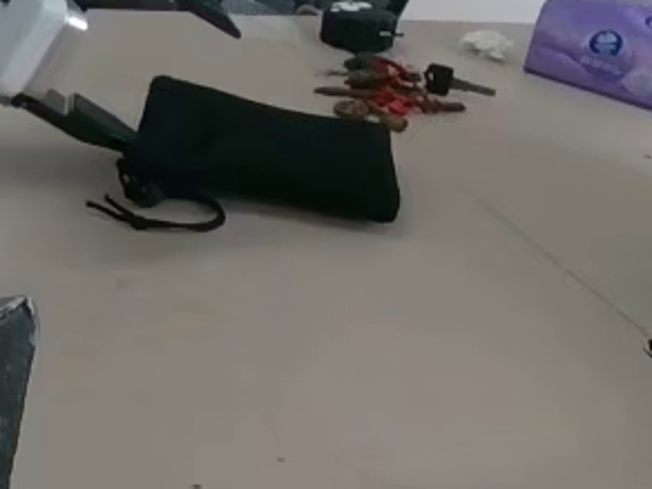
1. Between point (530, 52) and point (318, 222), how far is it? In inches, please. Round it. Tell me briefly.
Estimated: 14 in.
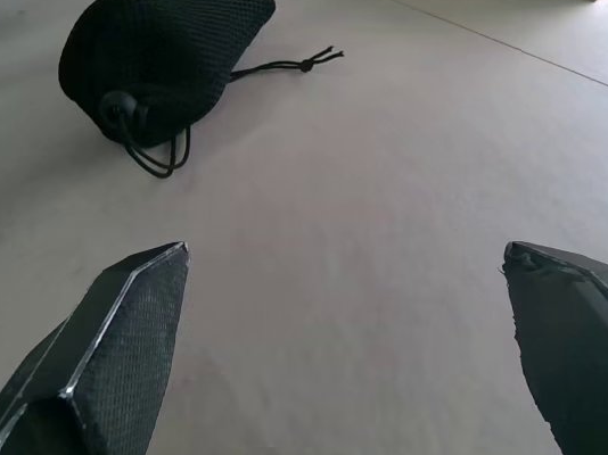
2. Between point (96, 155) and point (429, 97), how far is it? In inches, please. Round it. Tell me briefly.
Estimated: 7 in.
